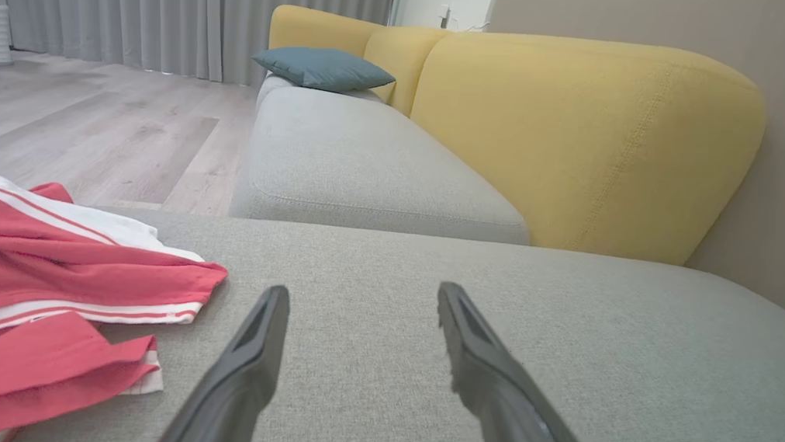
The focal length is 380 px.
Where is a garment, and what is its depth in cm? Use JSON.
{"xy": [0, 264], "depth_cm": 21.1}
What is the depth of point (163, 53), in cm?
318.1
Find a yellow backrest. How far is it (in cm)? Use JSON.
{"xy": [606, 130], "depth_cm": 64.4}
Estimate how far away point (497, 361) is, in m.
0.078
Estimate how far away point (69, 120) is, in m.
1.736
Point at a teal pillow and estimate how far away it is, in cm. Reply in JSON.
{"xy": [317, 68], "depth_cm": 157.1}
